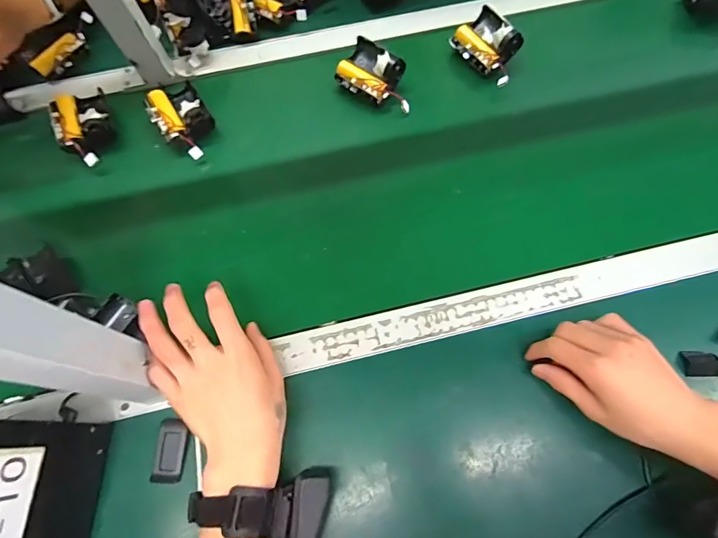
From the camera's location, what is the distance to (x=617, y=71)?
28.77 inches

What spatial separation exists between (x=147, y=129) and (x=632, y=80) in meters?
0.806

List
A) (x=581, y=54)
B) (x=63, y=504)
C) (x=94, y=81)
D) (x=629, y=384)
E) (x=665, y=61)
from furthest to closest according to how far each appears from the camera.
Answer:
(x=581, y=54)
(x=665, y=61)
(x=94, y=81)
(x=63, y=504)
(x=629, y=384)

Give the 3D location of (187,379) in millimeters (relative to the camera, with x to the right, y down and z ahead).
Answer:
(-141, 93, 357)

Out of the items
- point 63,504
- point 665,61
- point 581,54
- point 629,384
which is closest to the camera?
point 629,384

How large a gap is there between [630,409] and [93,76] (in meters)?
0.762

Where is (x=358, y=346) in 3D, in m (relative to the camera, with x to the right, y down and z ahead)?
(0.001, 0.081, 0.433)

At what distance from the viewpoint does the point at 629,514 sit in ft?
1.154

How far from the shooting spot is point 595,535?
1.160ft

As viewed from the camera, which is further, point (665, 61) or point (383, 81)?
point (665, 61)

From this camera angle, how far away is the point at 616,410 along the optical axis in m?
0.332

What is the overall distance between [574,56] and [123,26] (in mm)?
751

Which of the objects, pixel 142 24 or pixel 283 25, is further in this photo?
pixel 283 25

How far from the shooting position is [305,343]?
0.440m

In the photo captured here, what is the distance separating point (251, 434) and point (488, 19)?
1.945 feet

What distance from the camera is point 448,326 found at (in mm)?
432

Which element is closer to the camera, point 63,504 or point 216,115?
point 63,504

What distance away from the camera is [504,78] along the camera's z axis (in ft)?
1.722

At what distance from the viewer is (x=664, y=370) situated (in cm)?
33.6

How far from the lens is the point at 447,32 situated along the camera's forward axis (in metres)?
0.571

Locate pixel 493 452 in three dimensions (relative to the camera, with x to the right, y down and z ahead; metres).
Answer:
(0.127, 0.172, 0.383)

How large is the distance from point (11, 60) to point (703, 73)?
1.027 meters

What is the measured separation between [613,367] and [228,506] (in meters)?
0.327
